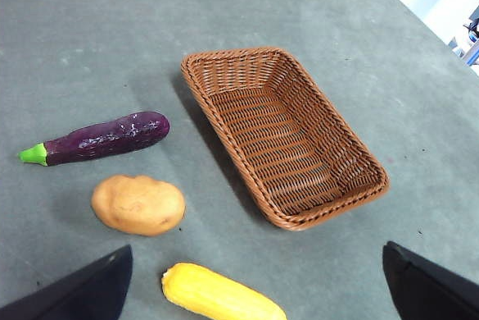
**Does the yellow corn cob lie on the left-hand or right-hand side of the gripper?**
left

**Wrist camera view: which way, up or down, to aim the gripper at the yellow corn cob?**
down

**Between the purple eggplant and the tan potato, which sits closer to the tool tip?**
the tan potato

